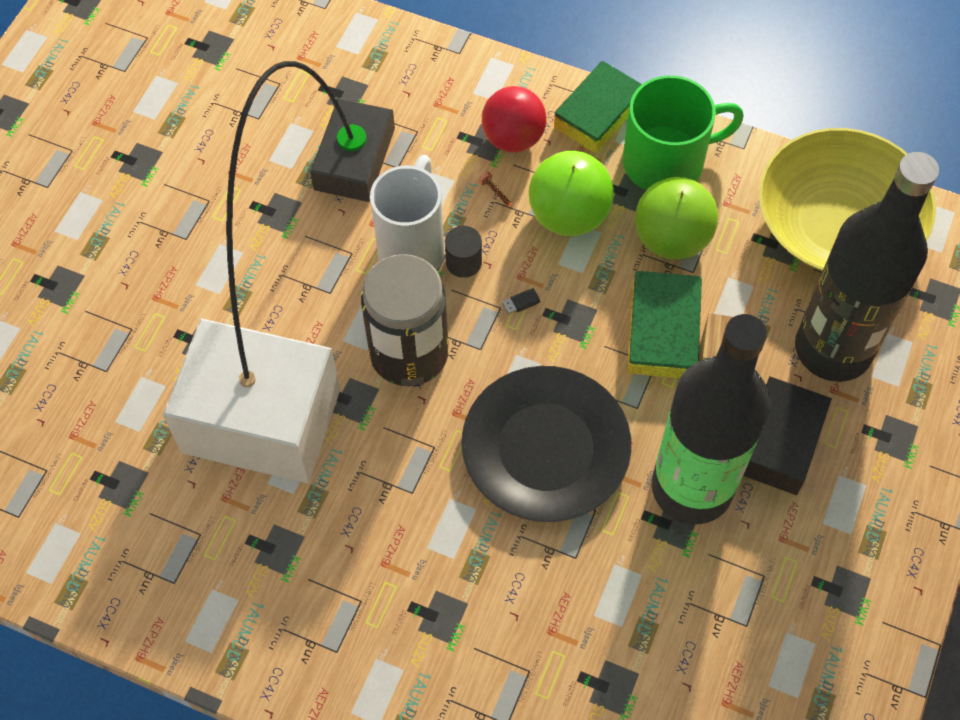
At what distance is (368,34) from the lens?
154.2 centimetres

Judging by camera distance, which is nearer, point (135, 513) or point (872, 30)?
point (135, 513)

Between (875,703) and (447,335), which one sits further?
(447,335)

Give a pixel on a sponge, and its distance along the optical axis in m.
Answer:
(596, 107), 1.463 m

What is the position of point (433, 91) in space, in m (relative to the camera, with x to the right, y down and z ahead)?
(-0.049, -0.285, 1.507)

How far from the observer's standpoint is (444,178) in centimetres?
145.7

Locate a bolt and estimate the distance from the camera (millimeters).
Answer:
(487, 180), 1444 millimeters

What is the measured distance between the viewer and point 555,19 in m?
2.450

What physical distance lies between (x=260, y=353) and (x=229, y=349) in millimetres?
28

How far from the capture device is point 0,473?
131.3cm

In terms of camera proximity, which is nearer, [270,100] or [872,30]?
[270,100]

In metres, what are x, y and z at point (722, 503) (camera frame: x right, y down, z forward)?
(0.214, 0.127, 1.254)

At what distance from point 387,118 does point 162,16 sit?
0.304 meters

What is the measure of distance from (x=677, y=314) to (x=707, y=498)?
20.5 centimetres

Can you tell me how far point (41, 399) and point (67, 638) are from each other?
0.778 feet

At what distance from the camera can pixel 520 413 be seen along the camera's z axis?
1333 mm

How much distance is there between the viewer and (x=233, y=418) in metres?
1.239

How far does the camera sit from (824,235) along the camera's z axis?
142.0 centimetres

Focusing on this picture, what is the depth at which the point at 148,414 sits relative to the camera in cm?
133.9
